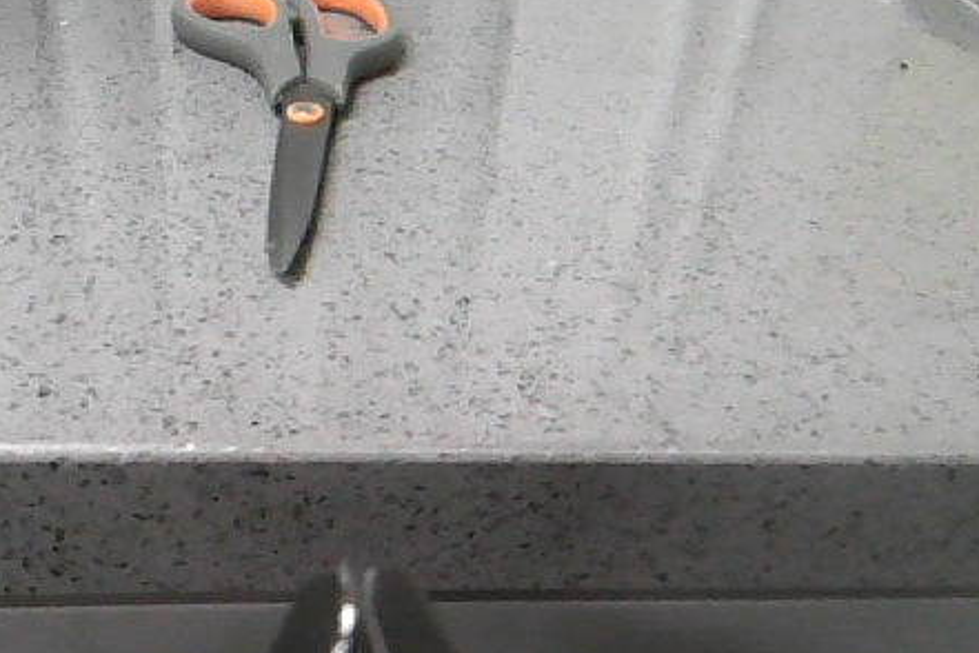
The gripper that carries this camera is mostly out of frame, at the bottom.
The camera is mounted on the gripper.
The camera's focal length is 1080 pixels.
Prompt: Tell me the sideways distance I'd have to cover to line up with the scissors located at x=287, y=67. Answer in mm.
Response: 19 mm to the left

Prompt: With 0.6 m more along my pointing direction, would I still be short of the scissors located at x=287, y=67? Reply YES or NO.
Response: NO

